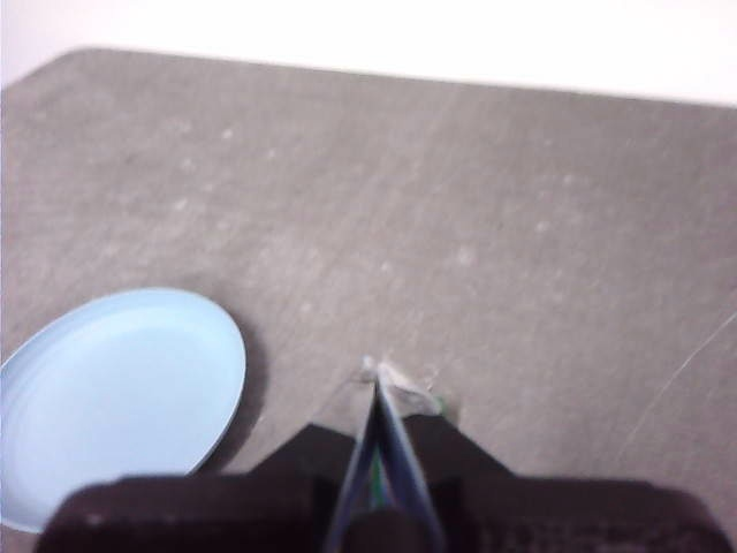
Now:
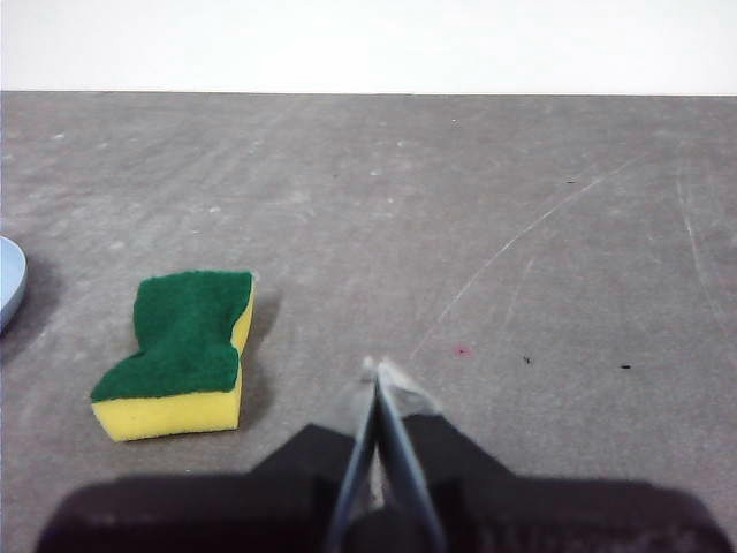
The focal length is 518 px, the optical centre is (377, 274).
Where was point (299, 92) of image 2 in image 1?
[453, 78]
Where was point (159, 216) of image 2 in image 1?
[337, 269]
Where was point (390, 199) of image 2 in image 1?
[560, 272]
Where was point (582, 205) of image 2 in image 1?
out of view
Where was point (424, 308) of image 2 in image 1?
[600, 442]
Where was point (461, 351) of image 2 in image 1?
hidden
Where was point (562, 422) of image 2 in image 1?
out of view
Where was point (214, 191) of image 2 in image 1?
[383, 239]
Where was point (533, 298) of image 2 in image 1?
[712, 448]
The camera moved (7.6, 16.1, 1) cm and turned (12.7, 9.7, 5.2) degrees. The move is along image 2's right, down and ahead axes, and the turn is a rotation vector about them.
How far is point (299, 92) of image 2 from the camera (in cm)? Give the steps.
Match in image 1: (453, 78)
Lens distortion: small
Corrected for the turn = (453, 78) rotated by (-12.7, -9.7, -5.2) degrees = (351, 200)
Disparity in y = 200 - 92 = 108 px
Pixels from centre = 200 - 274 = -74 px
Depth = (focal length * move down - pixels from centre * move ahead) / disparity = (518 * 16.1 - (-74) * 1) / 108 = (8339.8 - (-74)) / 108 = 8413.8 / 108 = 77.9 cm
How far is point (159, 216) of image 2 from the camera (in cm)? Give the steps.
Match in image 1: (337, 269)
Lens distortion: small
Corrected for the turn = (337, 269) rotated by (-12.7, -9.7, -5.2) degrees = (250, 395)
Disparity in y = 395 - 216 = 179 px
Pixels from centre = 395 - 274 = 121 px
Depth = (focal length * move down - pixels from centre * move ahead) / disparity = (518 * 16.1 - 121 * 1) / 179 = (8339.8 - 121) / 179 = 8218.8 / 179 = 45.9 cm
